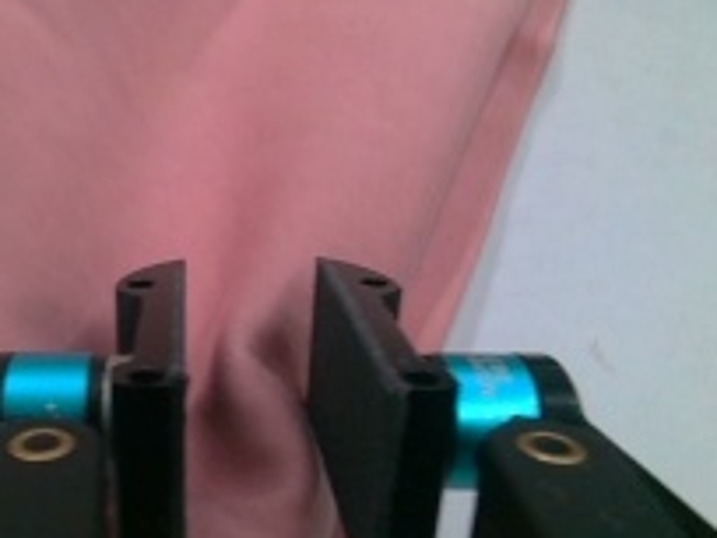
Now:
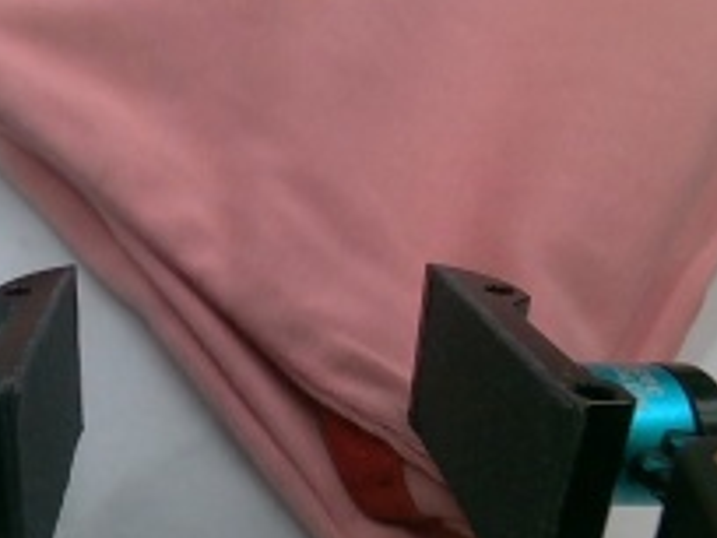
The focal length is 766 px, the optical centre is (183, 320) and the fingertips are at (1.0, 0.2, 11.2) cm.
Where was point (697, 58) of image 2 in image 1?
[417, 93]
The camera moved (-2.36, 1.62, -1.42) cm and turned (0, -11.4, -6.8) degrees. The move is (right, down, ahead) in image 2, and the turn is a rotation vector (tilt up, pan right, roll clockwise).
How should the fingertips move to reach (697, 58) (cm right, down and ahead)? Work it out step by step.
Match in image 1: (417, 93)
Lens distortion: small
Corrected for the turn = (417, 93) rotated by (0, 11.4, 6.8) degrees = (625, 114)
Disparity in x = 625 - 697 = -72 px
Pixels from centre = 625 - 183 = 442 px
Depth = (focal length * move right - pixels from centre * move ahead) / disparity = (766 * (-2.36) - 442 * (-1.42)) / (-72) = (-1807.76 - (-627.64)) / (-72) = -1180.12 / (-72) = 16.4 cm
Right of the camera = (x - centre x) * depth / focal length = (697 - 183) * 16.4 / 766 = 11.0 cm
Down from the camera = (y - centre y) * depth / focal length = (58 - 320) * 16.4 / 766 = -5.6 cm
Offset = (right, down, depth) - fingertips = (11.0, -5.6, 16.4) - (1.0, 0.2, 11.2) = (10.0, -5.8, 5.2) cm
Between the fingers? no
